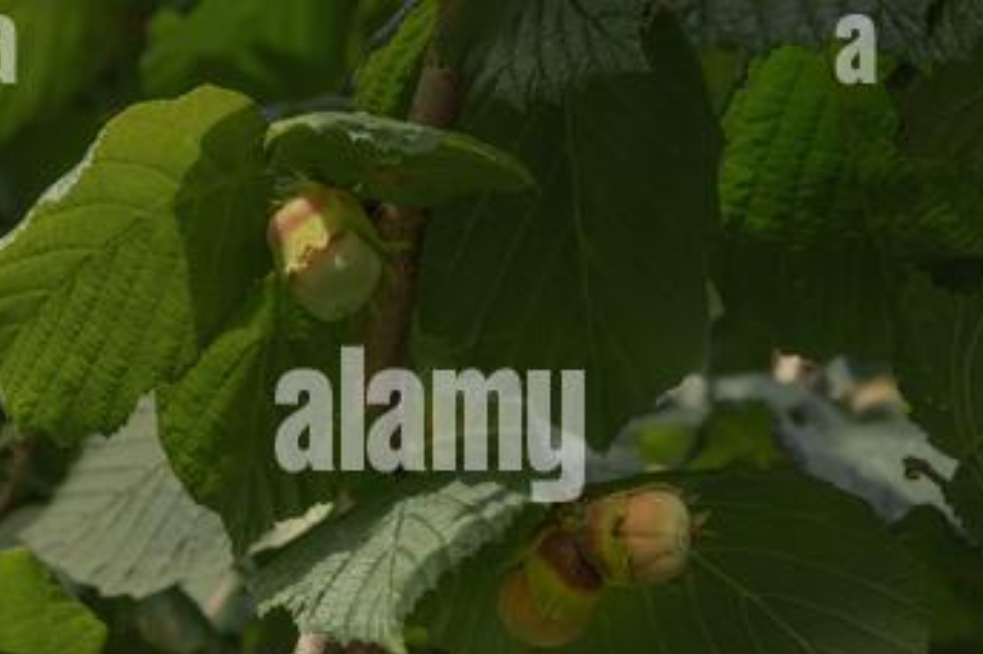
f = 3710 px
Question: How wide is the young nut on branch at (328, 253), so I know how far to open the claw, in centimetres? Tell me briefly.
Answer: About 1.8 cm across.

Question: Find the depth of the young nut on branch at (328, 253). Measure in centimetres. Tell me briefly.
Answer: Close to 64.9 cm.

